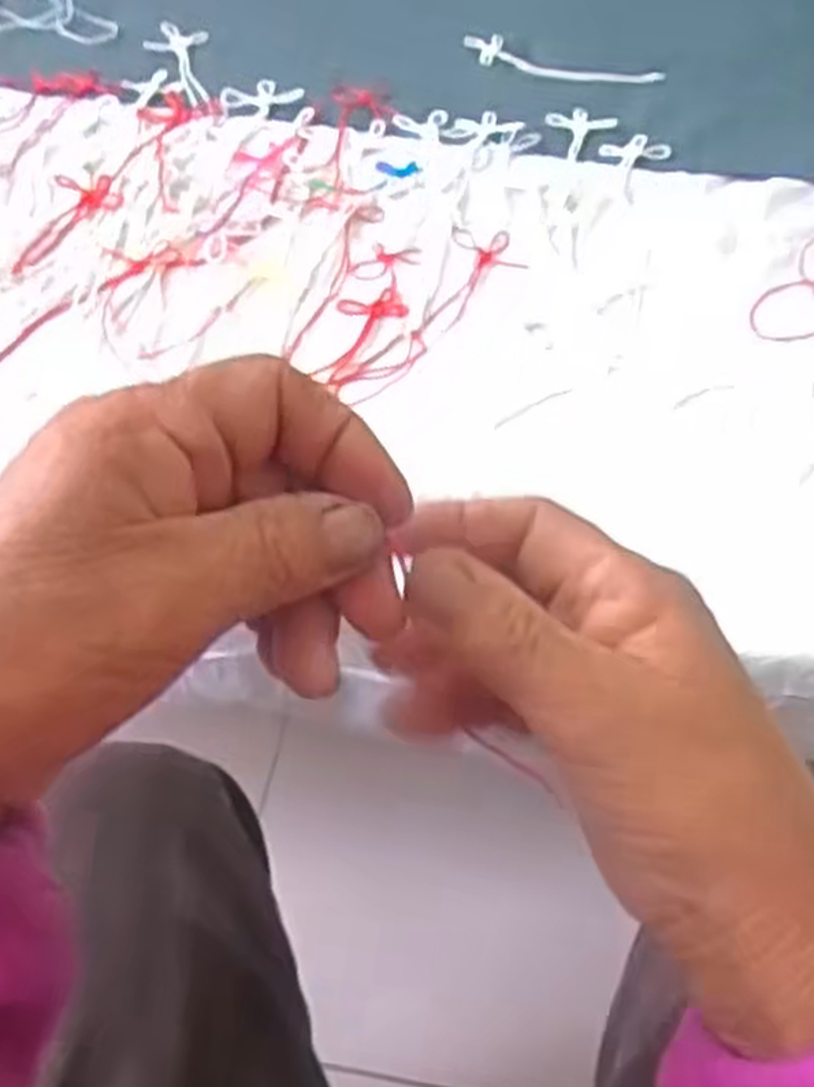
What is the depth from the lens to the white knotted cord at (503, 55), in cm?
87.6
